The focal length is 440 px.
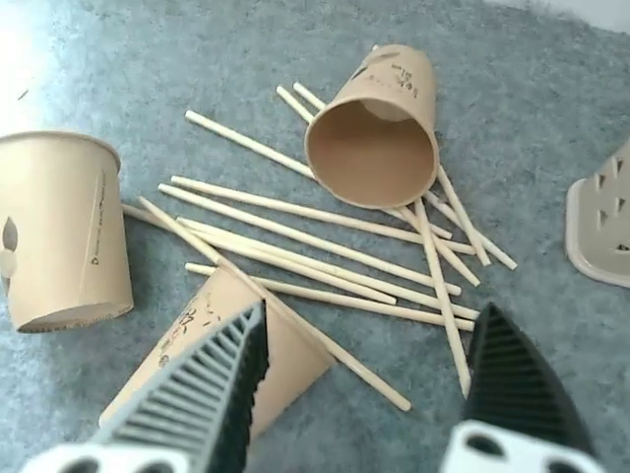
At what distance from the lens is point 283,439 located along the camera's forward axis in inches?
8.74

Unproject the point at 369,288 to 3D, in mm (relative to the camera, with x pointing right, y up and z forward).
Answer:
(32, -29, 256)

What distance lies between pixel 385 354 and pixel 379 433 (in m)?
0.039

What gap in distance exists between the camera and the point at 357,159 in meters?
0.282

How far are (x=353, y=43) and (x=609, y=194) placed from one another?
8.10 inches

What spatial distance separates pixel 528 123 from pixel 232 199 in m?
0.216

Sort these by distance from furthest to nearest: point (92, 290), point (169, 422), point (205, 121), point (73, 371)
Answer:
point (205, 121), point (73, 371), point (92, 290), point (169, 422)

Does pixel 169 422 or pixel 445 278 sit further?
pixel 445 278

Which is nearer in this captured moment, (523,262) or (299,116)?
(523,262)

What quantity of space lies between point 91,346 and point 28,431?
4.7 cm

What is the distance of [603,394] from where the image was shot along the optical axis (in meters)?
0.239

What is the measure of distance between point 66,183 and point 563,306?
27.1 cm

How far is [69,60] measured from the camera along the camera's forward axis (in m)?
0.320

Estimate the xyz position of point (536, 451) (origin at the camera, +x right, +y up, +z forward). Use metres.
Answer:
(0.036, -0.034, 0.071)

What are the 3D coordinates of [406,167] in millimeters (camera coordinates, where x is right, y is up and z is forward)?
(57, 44, 275)

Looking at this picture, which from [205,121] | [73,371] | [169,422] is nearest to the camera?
[169,422]

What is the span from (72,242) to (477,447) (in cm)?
18.5

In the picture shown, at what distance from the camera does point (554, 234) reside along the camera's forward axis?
281 mm

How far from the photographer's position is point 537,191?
0.963 feet

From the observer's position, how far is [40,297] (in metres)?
0.187

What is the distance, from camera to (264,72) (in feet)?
1.069

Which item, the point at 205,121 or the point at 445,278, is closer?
the point at 445,278

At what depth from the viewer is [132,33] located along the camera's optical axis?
13.22 inches
